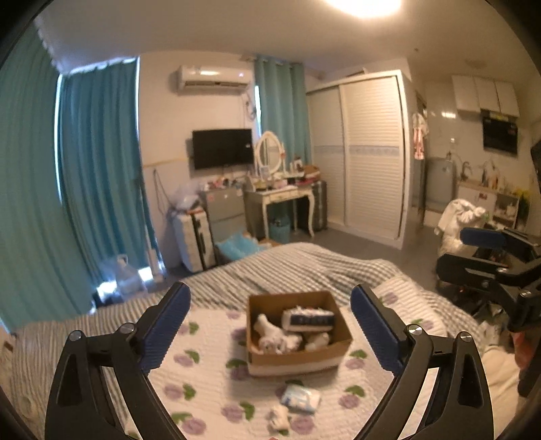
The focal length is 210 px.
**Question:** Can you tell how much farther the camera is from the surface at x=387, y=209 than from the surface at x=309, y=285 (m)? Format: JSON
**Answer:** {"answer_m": 1.45}

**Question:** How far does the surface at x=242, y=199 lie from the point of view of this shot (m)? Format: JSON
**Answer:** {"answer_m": 2.13}

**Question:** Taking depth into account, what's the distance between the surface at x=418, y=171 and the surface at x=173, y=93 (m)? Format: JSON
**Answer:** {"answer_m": 3.02}

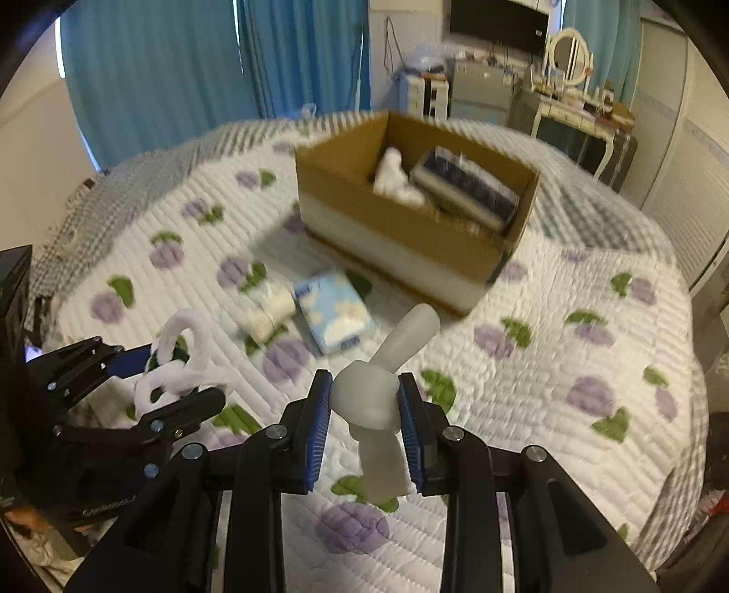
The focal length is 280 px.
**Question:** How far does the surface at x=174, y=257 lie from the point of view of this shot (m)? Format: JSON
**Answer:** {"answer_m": 0.28}

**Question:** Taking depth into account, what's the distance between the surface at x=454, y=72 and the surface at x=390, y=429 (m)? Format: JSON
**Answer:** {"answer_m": 1.89}

